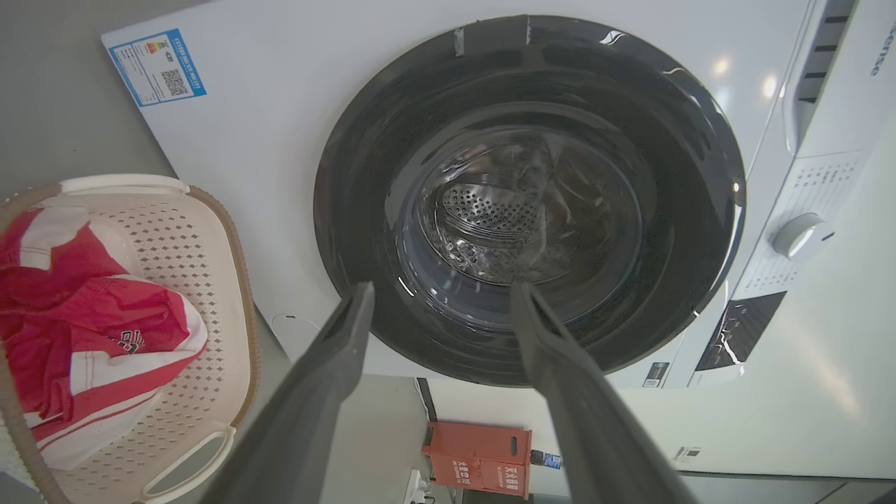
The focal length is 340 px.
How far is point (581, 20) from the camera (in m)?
0.282
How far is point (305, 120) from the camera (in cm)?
37.6
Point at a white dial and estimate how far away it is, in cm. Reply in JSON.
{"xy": [798, 235], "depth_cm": 36.1}
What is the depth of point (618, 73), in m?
0.294
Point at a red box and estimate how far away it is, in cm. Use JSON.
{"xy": [476, 459], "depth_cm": 140.8}
